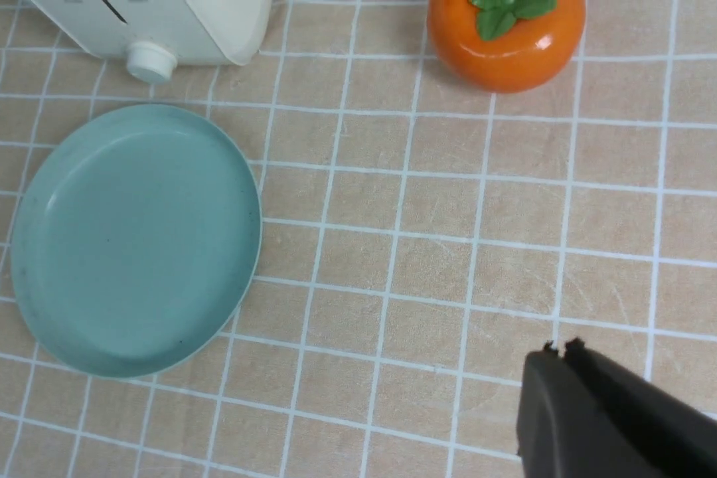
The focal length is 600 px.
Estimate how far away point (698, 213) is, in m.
0.335
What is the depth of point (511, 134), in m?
0.374
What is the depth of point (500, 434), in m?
0.338
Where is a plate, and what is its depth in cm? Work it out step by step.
Pixel: (133, 239)
Edge pixels: (51, 354), (219, 129)
Size in pixels = sqrt((219 - 51)^2 + (354 - 129)^2) = 281 px
Physical size: about 18.9 cm
Depth = focal length * physical size / size in pixels = 600 * 18.9 / 281 = 40.4 cm
